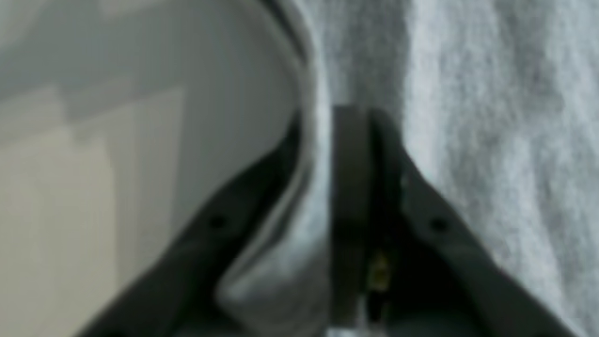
Q: Measure how much further back the surface at (x=433, y=73) is relative to the surface at (x=31, y=229). Measure in mm. Format: JSON
A: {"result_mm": 24}
Q: Judging from the image, how far is the surface at (x=501, y=291) from the surface at (x=31, y=229)? Measure in mm. Format: JSON
A: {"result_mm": 88}
Q: Which has the larger distance to the camera, the surface at (x=114, y=286) or the surface at (x=570, y=209)? Format: JSON
A: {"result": "surface at (x=570, y=209)"}
Q: Quick one: depth of the surface at (x=43, y=166)? Measure in mm. Format: JSON
A: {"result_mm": 106}
Q: With the surface at (x=501, y=291) as zero, what's the depth of the surface at (x=591, y=289)? Measure in mm. Format: JSON
A: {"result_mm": 55}
Q: What distance separates the surface at (x=114, y=286) from the surface at (x=43, y=166)? Measure in mm. Format: JSON
A: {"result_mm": 28}
